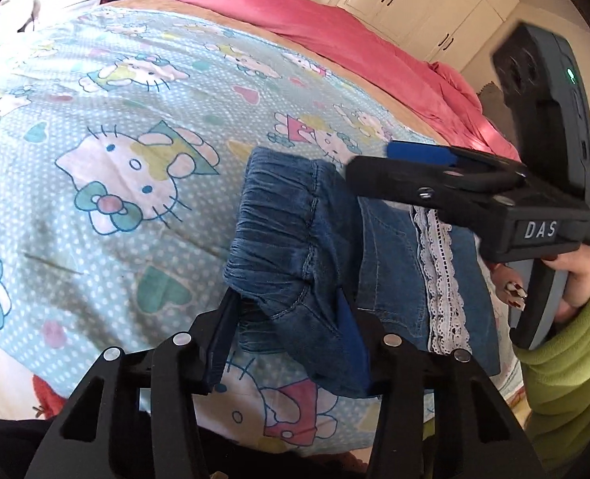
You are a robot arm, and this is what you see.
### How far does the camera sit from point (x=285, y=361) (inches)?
5.1 inches

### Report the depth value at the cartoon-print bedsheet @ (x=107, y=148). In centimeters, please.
12.7 centimeters

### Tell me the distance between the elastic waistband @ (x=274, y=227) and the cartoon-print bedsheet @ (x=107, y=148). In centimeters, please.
13.7 centimeters

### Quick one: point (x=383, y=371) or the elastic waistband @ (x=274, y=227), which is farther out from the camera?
The elastic waistband @ (x=274, y=227)

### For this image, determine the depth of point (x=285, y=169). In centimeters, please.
12.6 centimeters

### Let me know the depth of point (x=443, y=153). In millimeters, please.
151 millimeters

